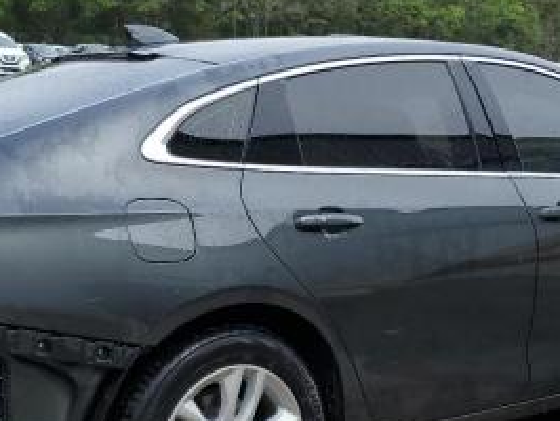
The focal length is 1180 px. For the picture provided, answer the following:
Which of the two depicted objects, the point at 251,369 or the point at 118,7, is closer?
the point at 251,369

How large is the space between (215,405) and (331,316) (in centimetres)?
49

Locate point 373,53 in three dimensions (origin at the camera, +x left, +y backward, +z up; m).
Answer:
(-0.33, -4.28, 0.56)

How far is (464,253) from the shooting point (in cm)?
418

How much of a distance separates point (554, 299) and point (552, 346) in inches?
7.3

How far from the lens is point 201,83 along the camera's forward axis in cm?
381

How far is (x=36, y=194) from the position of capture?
10.9 feet

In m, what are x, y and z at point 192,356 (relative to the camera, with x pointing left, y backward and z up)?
(0.26, -3.48, -0.44)

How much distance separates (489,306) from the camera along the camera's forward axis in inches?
168

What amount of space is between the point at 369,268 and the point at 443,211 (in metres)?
0.42

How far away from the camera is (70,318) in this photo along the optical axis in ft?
10.7

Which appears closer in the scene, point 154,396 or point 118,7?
point 154,396

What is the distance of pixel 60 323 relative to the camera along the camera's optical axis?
325cm

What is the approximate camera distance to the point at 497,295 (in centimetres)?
430

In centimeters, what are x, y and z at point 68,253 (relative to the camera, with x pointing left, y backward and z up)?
(59, -329, -12)

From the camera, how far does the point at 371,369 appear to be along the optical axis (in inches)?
156

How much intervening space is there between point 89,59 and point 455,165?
141 centimetres

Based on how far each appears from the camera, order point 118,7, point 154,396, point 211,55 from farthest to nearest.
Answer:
point 118,7 > point 211,55 > point 154,396

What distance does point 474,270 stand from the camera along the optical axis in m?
4.22

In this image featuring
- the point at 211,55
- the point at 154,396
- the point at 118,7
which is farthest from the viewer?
the point at 118,7

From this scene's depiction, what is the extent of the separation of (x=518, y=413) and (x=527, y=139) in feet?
3.46

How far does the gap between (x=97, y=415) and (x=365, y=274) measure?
3.38 feet
